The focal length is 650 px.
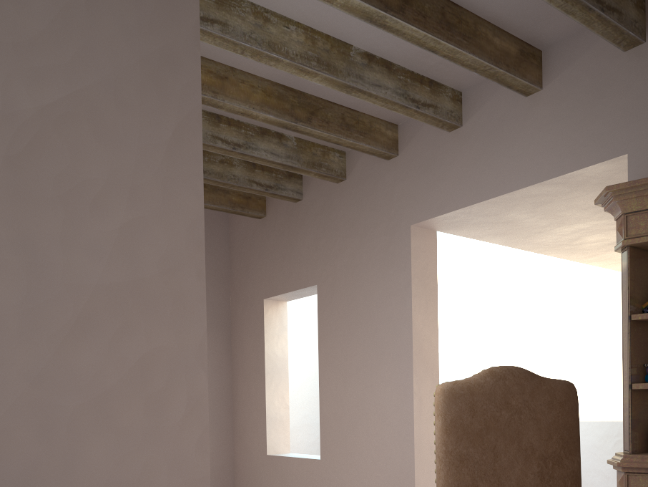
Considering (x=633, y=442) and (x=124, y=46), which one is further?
(x=633, y=442)

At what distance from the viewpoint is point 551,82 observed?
3.57m

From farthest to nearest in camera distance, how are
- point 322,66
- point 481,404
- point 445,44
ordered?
point 322,66
point 445,44
point 481,404

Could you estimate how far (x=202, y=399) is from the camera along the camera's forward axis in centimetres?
80

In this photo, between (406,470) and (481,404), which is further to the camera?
(406,470)

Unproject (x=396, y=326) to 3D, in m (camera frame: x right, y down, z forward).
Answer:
(0.47, 0.52, 4.21)

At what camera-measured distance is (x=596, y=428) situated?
5977mm

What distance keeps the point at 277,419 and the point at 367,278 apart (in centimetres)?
167

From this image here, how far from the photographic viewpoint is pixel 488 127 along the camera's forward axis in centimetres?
386

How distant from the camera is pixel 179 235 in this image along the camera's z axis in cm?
83

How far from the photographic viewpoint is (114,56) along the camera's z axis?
0.84m

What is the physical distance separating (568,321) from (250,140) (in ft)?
12.5

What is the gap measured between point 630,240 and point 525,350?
4346mm

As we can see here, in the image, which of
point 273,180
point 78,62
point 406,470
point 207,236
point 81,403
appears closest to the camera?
point 81,403

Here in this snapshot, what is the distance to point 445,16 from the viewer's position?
3216 mm

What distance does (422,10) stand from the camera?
3123 millimetres

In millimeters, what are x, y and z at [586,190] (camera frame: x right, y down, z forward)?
(1408, -278, 3628)

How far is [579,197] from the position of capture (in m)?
3.75

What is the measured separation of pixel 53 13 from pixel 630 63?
118 inches

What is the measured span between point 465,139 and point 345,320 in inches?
57.3

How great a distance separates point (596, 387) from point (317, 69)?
4317mm

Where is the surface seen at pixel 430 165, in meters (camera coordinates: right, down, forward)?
(0.65, -0.45, 4.19)

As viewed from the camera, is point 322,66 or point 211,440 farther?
point 211,440
